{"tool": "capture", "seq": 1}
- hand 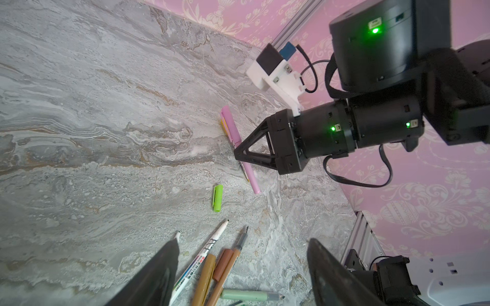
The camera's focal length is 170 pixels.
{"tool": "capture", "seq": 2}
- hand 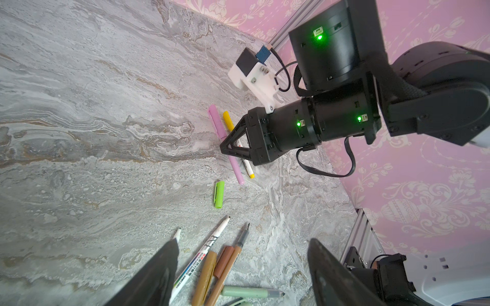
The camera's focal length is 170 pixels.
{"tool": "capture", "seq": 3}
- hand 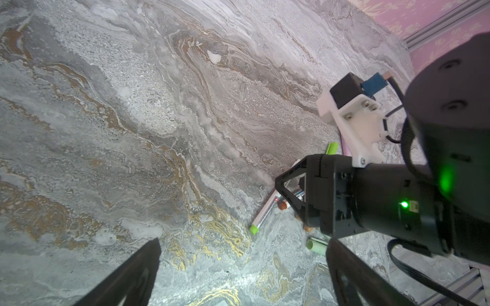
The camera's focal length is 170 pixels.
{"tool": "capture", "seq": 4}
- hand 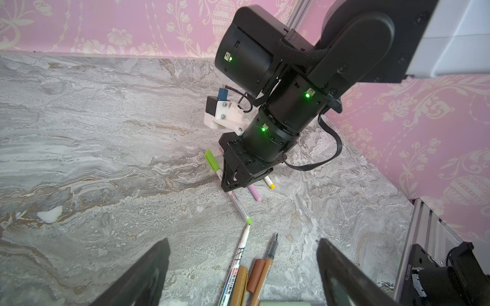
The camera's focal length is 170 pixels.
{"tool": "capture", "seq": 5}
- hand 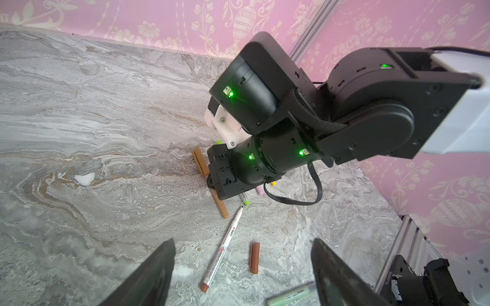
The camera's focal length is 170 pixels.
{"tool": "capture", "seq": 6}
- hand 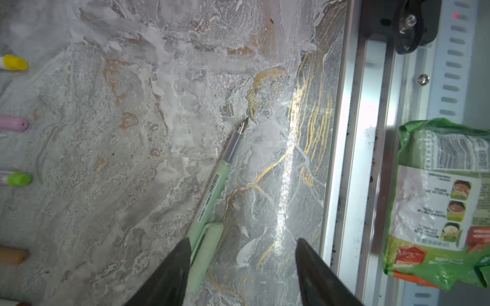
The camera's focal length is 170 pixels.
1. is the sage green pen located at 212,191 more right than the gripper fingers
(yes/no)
No.
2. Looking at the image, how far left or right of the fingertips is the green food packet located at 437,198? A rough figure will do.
Right by 16 centimeters.
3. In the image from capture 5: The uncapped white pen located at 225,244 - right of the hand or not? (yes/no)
No.
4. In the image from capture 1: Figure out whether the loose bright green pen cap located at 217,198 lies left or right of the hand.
Left.
